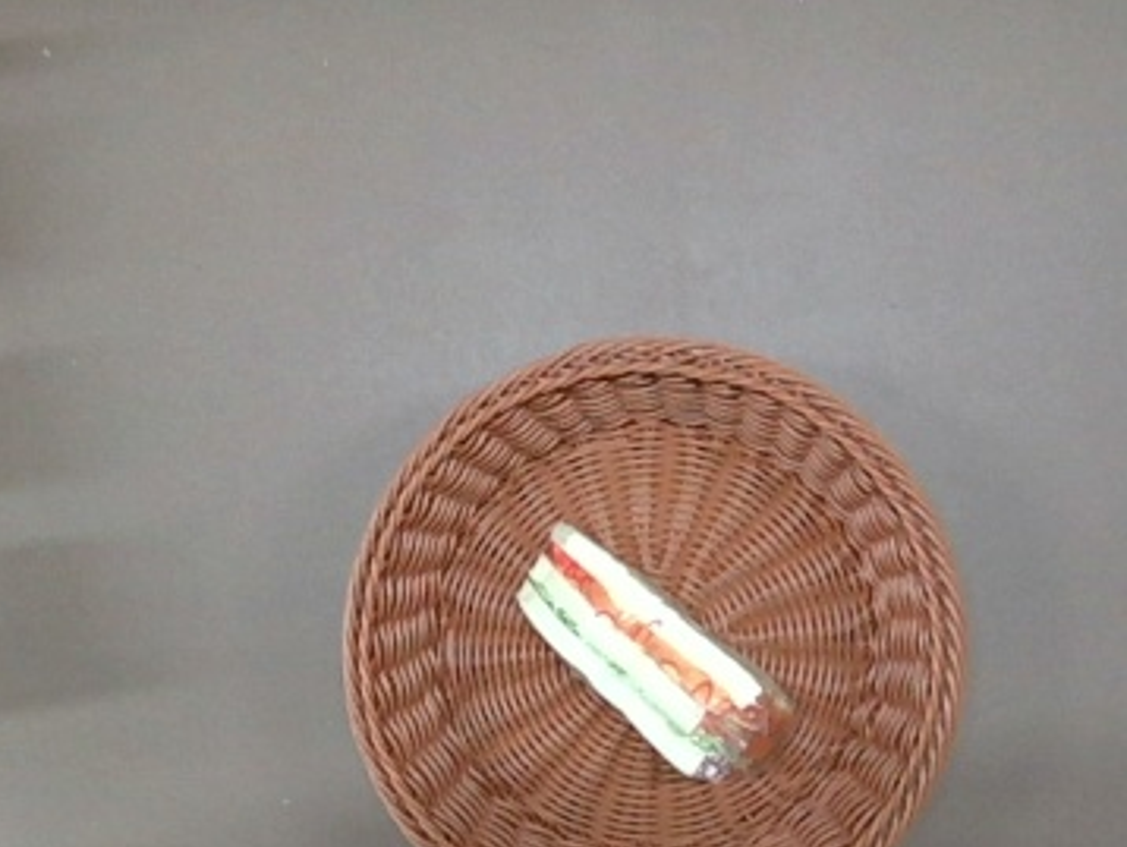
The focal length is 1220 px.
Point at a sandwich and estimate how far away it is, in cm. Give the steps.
Location: (653, 653)
Edges: (606, 699), (678, 612)
Span in the image = √((678 - 606)² + (699 - 612)²) = 113 px
True span ≈ 5.1 cm
Distance = focal length × true span / span in the image = 1220 × 5.1 / 113 = 55.1 cm
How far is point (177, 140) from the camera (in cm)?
62.4
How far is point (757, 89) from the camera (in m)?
0.611
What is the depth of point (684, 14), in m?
0.610
